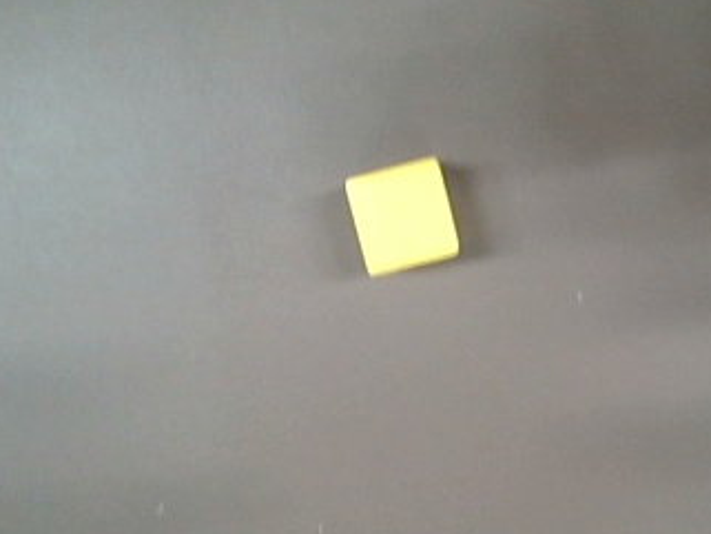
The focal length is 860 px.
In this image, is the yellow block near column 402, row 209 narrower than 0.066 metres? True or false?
true

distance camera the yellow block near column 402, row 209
443 millimetres

